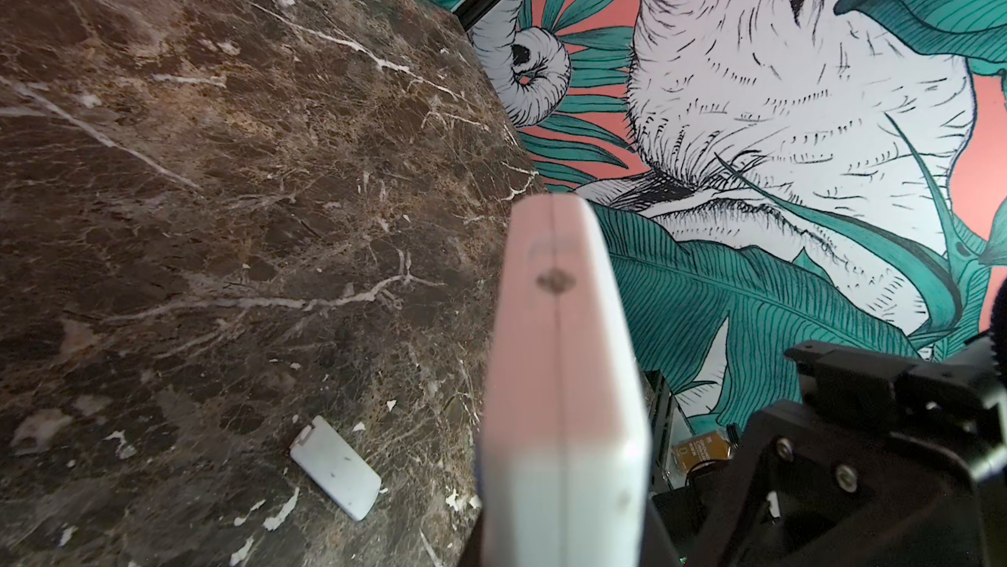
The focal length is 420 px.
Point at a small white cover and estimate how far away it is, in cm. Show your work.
Location: (334, 468)
Edge pixels: (301, 431), (372, 506)
Span in the image = √((372 - 301)² + (506 - 431)²) = 103 px
Real span ≈ 6.2 cm
Depth = focal length · real span / span in the image = 420 · 6.2 / 103 = 25.3 cm
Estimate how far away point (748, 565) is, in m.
0.138
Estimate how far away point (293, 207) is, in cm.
30.6
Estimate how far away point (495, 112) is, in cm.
69.3
